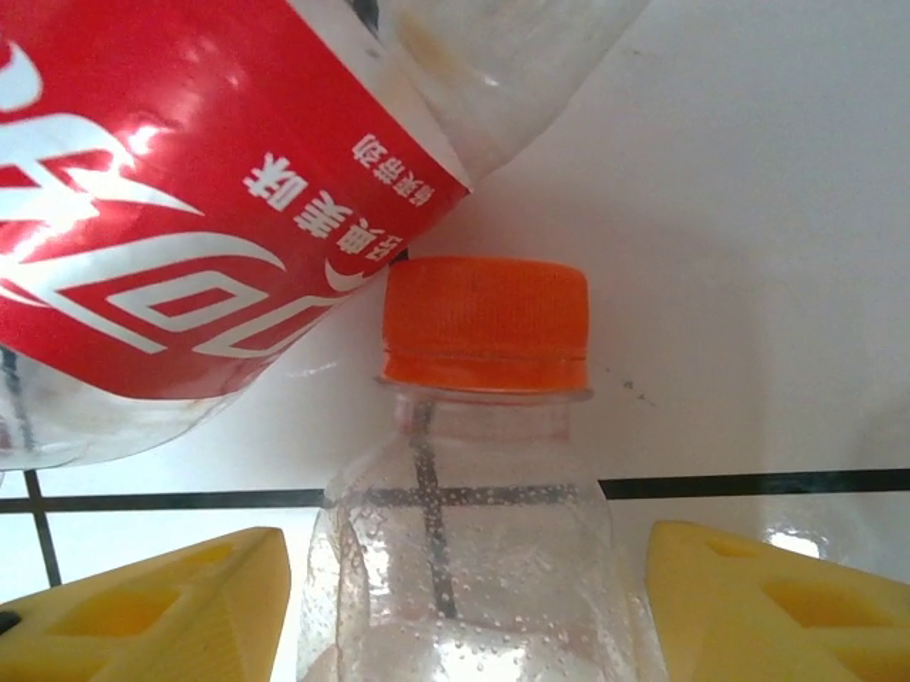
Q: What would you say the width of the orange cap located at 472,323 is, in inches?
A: 0.7 in
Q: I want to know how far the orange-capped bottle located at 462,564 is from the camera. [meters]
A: 0.079 m
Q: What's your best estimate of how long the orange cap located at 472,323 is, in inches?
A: 1.2 in
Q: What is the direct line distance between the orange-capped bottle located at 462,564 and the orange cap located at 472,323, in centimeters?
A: 3.4 cm
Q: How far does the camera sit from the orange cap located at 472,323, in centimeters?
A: 7.8 cm
